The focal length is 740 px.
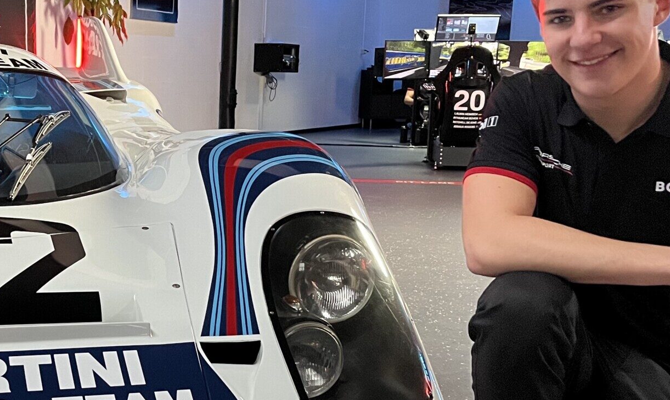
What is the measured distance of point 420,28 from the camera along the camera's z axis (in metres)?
10.7

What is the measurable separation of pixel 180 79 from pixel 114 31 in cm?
129

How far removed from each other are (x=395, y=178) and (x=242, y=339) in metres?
4.58

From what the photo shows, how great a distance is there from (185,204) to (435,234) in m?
2.53

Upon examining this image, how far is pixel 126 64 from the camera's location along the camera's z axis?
6535mm

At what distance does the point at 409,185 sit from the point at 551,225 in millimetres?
4173

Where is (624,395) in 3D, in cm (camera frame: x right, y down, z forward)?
(43, 29, 112)

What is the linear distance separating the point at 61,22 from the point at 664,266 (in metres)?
5.61

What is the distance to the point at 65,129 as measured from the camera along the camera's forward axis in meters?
1.58

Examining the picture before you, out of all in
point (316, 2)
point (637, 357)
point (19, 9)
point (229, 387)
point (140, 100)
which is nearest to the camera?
point (229, 387)

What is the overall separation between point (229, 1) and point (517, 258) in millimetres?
7022

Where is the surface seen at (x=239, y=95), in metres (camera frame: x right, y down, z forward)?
(-1.07, -1.17, 8.23)

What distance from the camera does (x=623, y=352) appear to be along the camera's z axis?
1.17 m

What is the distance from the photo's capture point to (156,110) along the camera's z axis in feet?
9.90

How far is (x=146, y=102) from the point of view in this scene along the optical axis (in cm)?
290

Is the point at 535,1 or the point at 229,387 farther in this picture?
the point at 535,1

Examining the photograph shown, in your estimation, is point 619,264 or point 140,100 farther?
point 140,100

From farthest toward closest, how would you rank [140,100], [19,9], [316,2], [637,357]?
[316,2] > [19,9] > [140,100] > [637,357]

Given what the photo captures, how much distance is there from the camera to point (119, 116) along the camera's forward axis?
238 cm

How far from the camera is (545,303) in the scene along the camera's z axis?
1.03m

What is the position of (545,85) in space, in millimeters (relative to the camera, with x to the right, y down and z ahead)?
(349, -190, 1231)

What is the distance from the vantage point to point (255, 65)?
8.39 metres

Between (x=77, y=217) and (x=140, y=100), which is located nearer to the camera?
(x=77, y=217)
